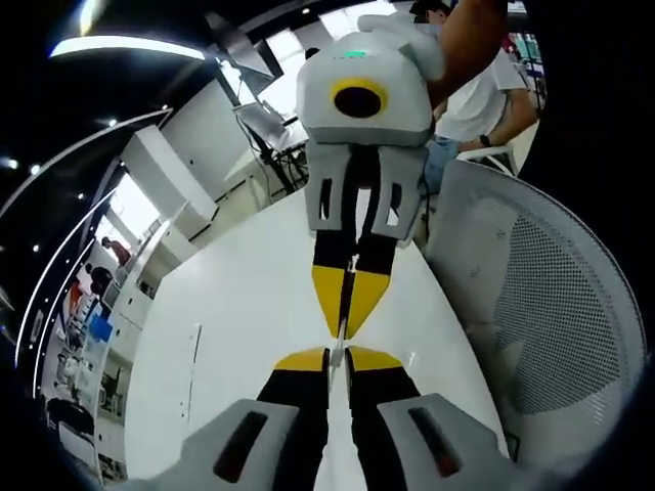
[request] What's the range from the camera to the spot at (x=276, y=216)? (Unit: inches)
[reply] Close to 28.3 inches.
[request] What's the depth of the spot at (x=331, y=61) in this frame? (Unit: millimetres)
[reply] 75 millimetres.
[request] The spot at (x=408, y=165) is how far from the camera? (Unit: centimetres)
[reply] Close to 12.5 centimetres.
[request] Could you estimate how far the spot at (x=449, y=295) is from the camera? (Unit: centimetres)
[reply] Its depth is about 29.3 centimetres.
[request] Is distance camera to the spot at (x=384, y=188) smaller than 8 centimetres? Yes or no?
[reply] no
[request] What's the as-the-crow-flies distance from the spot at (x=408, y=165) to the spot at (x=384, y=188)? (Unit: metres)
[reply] 0.023 metres
